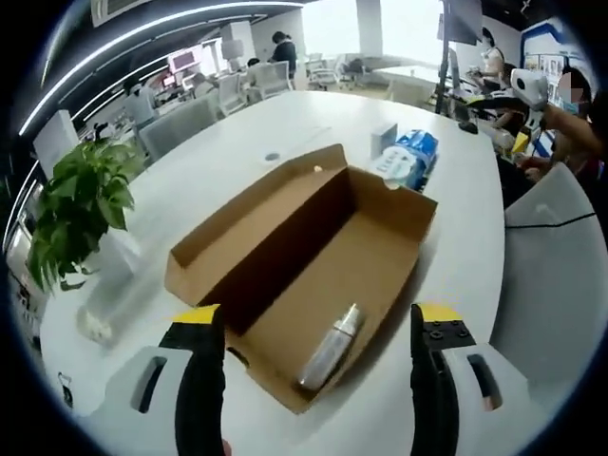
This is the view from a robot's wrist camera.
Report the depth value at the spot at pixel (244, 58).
4.064 m.

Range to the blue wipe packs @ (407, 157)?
0.344 m.

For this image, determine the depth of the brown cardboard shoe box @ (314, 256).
0.306 m.

